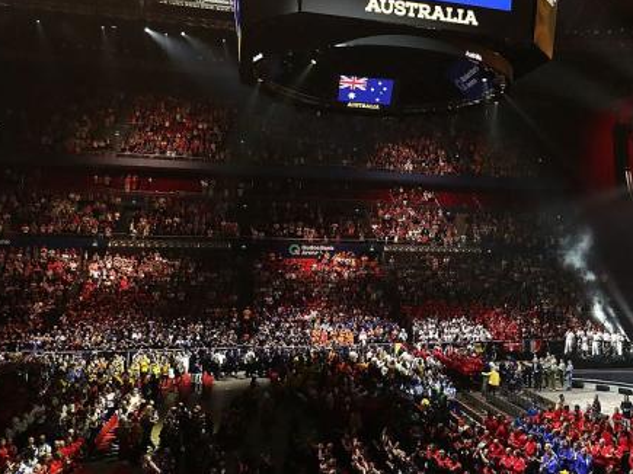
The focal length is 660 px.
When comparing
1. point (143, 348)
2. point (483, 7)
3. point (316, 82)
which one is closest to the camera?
point (483, 7)

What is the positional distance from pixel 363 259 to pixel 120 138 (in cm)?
1183

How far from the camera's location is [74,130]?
30698mm

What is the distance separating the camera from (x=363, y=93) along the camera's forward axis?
12161 millimetres

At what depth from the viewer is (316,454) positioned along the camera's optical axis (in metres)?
14.1

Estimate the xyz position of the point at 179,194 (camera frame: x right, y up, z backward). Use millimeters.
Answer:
(-5842, 1958, -31489)

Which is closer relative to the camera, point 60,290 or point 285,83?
point 285,83

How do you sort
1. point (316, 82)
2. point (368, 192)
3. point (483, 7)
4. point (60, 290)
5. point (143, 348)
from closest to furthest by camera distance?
point (483, 7)
point (316, 82)
point (143, 348)
point (60, 290)
point (368, 192)

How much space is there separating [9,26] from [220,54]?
8529 mm

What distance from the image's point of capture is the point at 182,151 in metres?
31.5

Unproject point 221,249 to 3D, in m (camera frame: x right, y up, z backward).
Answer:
(-3.86, -0.51, -30.23)

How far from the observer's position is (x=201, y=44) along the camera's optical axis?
32.6 metres

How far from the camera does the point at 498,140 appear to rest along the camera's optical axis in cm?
3379

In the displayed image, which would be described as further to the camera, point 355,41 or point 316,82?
point 316,82

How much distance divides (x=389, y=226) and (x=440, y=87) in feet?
63.4

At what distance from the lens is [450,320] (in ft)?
90.3

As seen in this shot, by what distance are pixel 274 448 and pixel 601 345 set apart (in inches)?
551

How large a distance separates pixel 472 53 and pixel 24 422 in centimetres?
1288

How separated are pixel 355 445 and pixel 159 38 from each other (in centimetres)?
2326

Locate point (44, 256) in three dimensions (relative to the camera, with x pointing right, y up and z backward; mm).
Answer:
(-10234, -727, -28431)

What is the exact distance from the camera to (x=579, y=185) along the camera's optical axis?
31.4 metres

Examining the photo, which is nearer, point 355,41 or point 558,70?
point 355,41

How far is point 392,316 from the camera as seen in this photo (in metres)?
28.7
